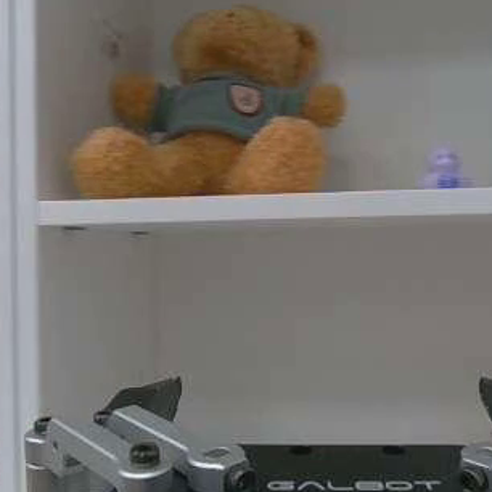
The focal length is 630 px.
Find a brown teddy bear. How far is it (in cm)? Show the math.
Pixel: (238, 124)
Endpoints: (113, 104), (342, 97)
Size in the image = sqrt((342 - 113)**2 + (104 - 97)**2) = 229 px
Real size ~ 22.0 cm
Distance from the camera = focal length * real size / size in the image = 630 * 22.0 / 229 = 60.5 cm
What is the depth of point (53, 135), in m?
0.499
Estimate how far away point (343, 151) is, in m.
0.680
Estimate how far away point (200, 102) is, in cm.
57.6
